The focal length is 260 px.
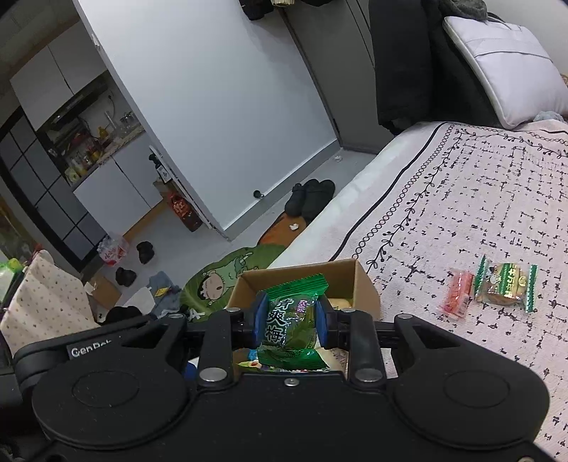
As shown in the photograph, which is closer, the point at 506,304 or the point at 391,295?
the point at 506,304

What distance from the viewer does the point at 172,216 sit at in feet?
6.318

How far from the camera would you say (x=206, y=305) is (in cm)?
107.1

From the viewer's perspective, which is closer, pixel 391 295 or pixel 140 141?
pixel 391 295

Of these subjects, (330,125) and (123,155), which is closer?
(330,125)

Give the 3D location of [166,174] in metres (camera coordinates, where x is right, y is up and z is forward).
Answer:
(-0.690, 0.334, 1.331)

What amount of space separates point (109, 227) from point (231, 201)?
145.7cm

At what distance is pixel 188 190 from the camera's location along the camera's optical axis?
1222mm

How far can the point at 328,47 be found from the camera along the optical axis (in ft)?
3.502

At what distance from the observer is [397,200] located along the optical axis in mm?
395

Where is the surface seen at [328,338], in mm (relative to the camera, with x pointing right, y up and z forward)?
(14, -39, 93)

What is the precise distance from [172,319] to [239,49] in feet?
4.412

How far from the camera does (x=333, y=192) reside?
4.191ft

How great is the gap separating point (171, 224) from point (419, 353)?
200.8cm

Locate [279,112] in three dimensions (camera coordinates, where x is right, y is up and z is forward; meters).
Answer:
(-0.063, 0.637, 1.283)

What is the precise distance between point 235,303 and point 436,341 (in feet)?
0.821

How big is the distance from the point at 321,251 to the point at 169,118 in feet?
3.263

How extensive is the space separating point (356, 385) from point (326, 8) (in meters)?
1.351

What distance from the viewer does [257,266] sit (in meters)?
1.121

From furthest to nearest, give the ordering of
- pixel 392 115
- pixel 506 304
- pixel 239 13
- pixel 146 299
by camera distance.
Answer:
pixel 146 299
pixel 239 13
pixel 392 115
pixel 506 304

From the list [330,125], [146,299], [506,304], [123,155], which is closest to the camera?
[506,304]

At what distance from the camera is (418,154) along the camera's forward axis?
1.463 ft

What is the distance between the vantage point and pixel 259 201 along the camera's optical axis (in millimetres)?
1366
